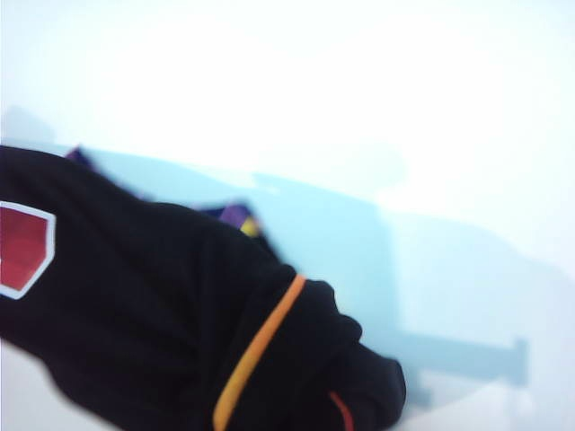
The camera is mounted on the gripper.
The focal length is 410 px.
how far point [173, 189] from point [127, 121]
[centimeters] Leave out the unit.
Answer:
7.5
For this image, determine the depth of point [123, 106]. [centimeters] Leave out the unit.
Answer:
31.6
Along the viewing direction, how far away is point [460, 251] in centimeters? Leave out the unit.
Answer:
19.9
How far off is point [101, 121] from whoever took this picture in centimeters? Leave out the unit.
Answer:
32.5
